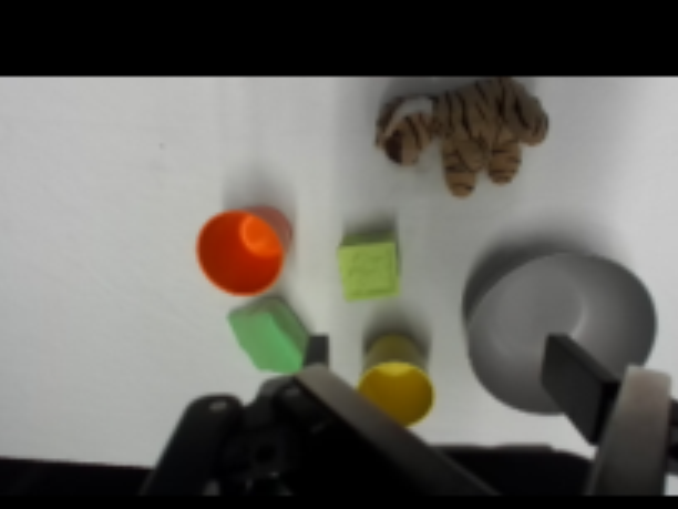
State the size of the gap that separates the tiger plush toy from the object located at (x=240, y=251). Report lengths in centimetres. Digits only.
11.2

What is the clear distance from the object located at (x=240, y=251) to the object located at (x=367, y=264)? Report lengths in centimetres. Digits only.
4.9

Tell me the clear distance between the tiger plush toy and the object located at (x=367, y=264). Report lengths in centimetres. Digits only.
6.4

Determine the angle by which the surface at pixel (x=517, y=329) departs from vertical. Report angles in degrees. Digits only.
88

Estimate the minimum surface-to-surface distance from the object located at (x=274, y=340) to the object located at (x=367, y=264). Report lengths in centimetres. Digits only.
7.1

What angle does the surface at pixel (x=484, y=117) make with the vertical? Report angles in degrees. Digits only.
79

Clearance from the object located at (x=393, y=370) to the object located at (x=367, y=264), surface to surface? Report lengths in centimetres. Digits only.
5.6

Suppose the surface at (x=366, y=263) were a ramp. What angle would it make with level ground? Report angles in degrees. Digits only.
1

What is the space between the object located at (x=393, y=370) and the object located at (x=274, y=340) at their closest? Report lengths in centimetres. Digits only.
6.3

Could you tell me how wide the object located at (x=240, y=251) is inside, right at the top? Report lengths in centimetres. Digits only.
7.5

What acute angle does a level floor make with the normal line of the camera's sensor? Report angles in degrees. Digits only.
73

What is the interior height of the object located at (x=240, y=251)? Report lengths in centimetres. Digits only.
7.4

